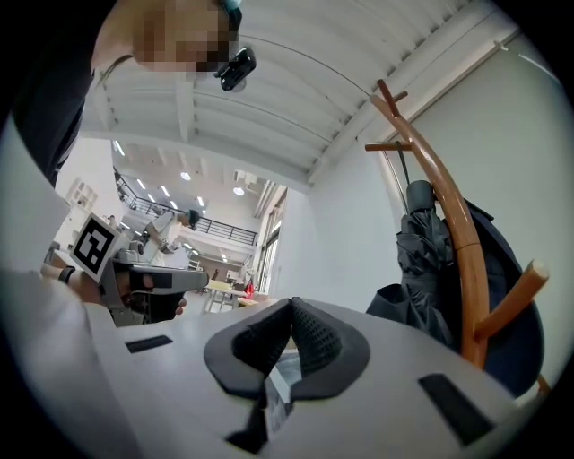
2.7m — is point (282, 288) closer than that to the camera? yes
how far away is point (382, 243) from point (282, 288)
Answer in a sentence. The 3D distance between point (282, 288) and point (382, 243) comes to 1.67m.
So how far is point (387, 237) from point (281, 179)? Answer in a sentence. A straight line from point (387, 237) to point (281, 179) would be 1.58m long.
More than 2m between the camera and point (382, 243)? no
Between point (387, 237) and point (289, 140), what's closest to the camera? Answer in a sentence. Weighing point (387, 237) against point (289, 140) for camera distance, the nearer is point (387, 237).
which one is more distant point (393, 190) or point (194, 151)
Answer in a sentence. From the camera's viewpoint, the farther of point (393, 190) and point (194, 151) is point (194, 151).
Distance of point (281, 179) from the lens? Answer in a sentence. Seen from the camera, point (281, 179) lies at a depth of 1.89m.
